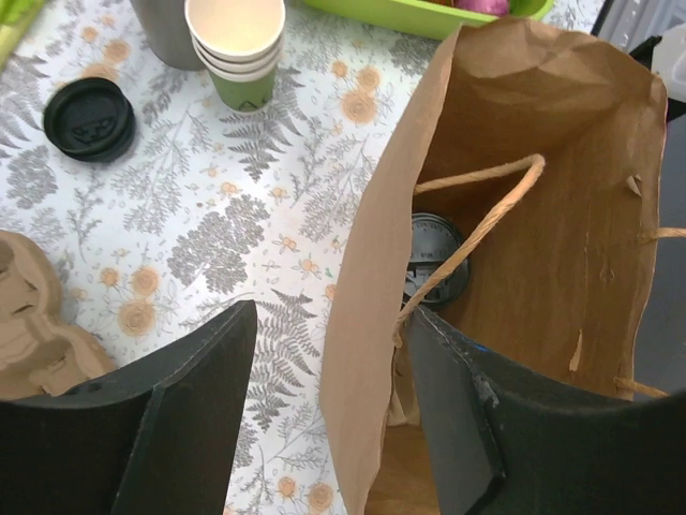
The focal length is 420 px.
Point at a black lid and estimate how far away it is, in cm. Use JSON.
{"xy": [89, 118], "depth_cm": 46.1}
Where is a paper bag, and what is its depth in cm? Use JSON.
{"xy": [510, 90], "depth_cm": 25.9}
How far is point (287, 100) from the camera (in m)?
0.523
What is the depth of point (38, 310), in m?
0.394
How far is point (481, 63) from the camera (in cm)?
24.5
